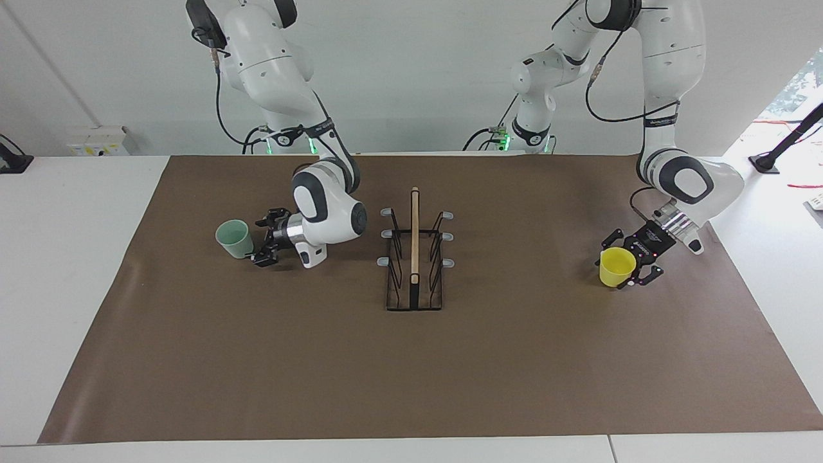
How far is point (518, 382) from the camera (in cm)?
85.1
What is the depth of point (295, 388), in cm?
83.7
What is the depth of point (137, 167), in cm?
119.0
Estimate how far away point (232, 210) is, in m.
1.107
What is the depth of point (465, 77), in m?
1.740
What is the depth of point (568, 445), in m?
0.778
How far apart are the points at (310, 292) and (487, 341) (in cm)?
43.8
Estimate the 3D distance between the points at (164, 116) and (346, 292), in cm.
146.6
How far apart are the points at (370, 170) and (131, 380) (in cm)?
78.1
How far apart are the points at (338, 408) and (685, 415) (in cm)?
71.8
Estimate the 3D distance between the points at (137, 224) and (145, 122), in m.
1.047
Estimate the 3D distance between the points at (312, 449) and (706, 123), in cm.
230.7
